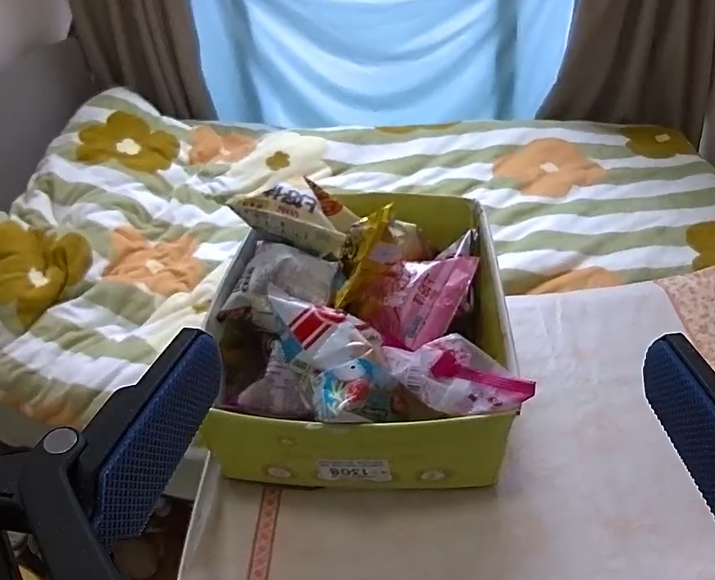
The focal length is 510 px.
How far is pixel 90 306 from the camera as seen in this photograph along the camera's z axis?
2.919 feet

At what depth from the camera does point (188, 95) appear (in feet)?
5.145

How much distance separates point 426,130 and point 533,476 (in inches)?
43.74

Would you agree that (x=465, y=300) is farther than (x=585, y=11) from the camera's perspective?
No

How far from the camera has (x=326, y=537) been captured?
1.281 ft

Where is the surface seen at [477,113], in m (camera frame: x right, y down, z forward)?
(0.411, -0.607, 1.634)

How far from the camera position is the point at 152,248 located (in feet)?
3.483

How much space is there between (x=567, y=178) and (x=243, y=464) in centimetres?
103.0

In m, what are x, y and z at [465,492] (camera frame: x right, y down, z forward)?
(0.086, 0.180, 0.409)

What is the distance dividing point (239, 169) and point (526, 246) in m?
0.746

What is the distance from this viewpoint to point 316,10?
1458mm

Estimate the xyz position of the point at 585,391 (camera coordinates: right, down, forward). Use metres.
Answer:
(0.223, 0.111, 0.468)

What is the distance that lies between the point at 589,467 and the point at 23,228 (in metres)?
1.083

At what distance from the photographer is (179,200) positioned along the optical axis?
1177mm

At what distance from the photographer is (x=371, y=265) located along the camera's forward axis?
43.0 cm

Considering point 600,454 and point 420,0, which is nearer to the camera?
point 600,454

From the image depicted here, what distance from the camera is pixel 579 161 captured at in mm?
1171

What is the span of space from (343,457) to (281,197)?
0.242 metres

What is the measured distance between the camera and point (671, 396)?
94 millimetres

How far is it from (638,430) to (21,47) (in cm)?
170.7

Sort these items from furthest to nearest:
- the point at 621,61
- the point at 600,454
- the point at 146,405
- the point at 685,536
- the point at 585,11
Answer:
the point at 621,61 → the point at 585,11 → the point at 600,454 → the point at 685,536 → the point at 146,405

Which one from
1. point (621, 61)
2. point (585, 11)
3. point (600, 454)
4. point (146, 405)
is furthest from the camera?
point (621, 61)

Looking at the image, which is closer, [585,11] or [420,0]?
[585,11]
